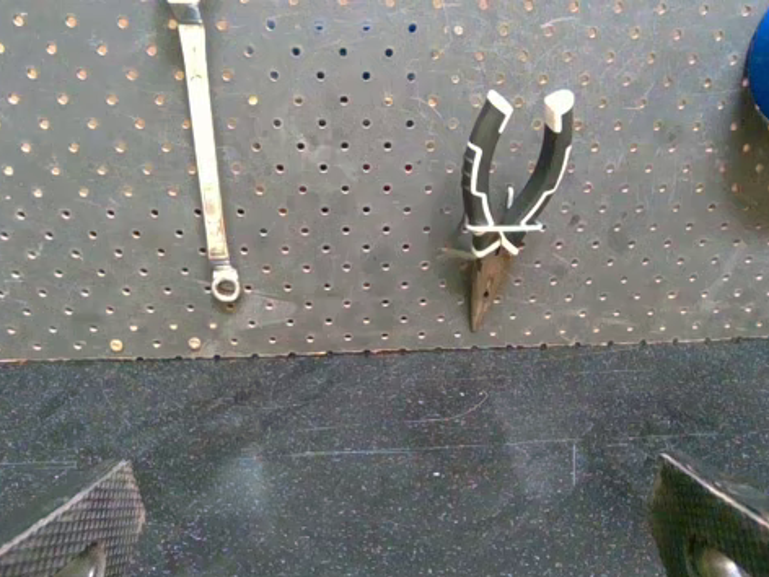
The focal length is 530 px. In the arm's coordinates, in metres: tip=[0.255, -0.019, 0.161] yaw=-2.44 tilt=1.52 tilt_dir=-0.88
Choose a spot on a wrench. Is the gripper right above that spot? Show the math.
Wrench: at (206, 149)
Spot straight below the gripper: below the picture
Error right in the picture ≈ -0.116 m
Error up in the picture ≈ 0.235 m
Picture right, in the arm's axes = (cos(yaw), sin(yaw)) = (cos(-2.44), sin(-2.44)) = (-0.764, -0.645)
Picture up, in the arm's axes = (-sin(yaw), cos(yaw)) = (0.645, -0.764)
Move = error right × picture right + error up × picture up = -0.116 × (-0.764, -0.645) + 0.235 × (0.645, -0.764) = (0.240, -0.105) m
New position = tip + move = (0.255, -0.019) + (0.240, -0.105) = (0.495, -0.124) m
Distance to move = √(0.240² + (-0.105)²) = 0.262 m
Lined up (within 0.02 m)? 0.262 ≥ 0.02, so no
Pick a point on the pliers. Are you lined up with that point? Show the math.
Pliers: at (479, 176)
Spot straight below the gripper: below the picture
Error right in the picture ≈ 0.041 m
Error up in the picture ≈ 0.217 m
Picture right, in the arm's axes = (cos(yaw), sin(yaw)) = (cos(-2.44), sin(-2.44)) = (-0.764, -0.645)
Picture up, in the arm's axes = (-sin(yaw), cos(yaw)) = (0.645, -0.764)
Move = error right × picture right + error up × picture up = 0.041 × (-0.764, -0.645) + 0.217 × (0.645, -0.764) = (0.109, -0.192) m
New position = tip + move = (0.255, -0.019) + (0.109, -0.192) = (0.364, -0.211) m
Distance to move = √(0.109² + (-0.192)²) = 0.221 m
Lined up (within 0.02 m)? 0.221 ≥ 0.02, so no
